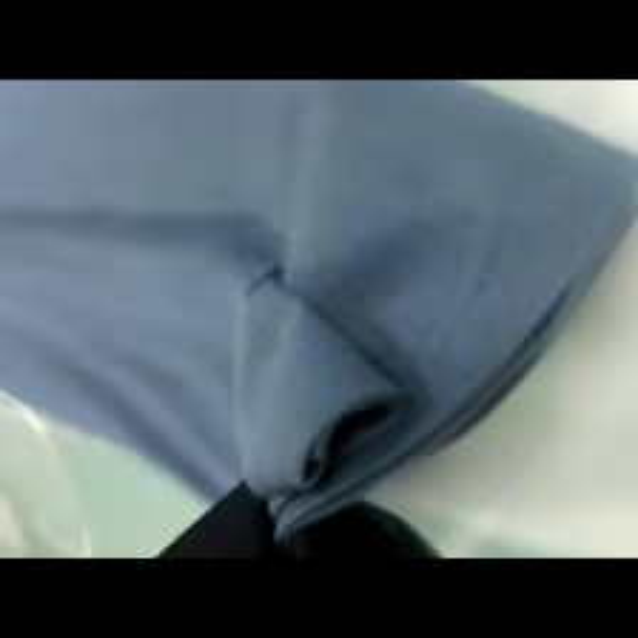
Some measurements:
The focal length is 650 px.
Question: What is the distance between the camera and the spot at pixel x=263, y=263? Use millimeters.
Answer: 242

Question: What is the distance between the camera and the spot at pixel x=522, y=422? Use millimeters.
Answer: 204

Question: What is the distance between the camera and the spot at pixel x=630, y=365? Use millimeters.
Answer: 171

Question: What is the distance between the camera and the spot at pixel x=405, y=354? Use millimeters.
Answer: 215

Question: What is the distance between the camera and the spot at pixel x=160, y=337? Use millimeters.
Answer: 295

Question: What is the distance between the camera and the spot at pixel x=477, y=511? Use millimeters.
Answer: 232

